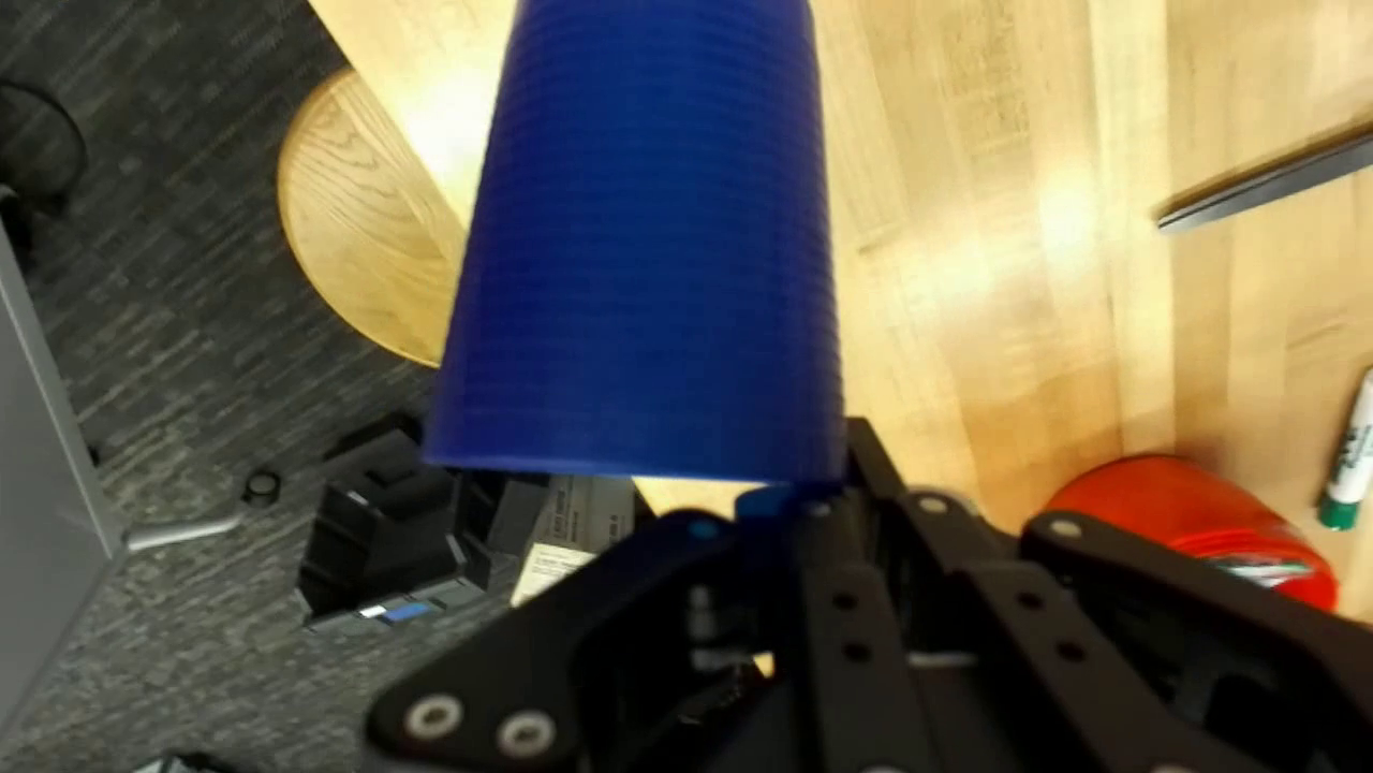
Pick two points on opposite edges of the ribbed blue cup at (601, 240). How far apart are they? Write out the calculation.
Real size ≈ 6.4 cm
Opposite edges: (469, 240), (828, 240)
Size in the image = 828 - 469 = 359 px
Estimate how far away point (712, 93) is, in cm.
13.1
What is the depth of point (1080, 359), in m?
0.395
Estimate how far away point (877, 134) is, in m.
0.319
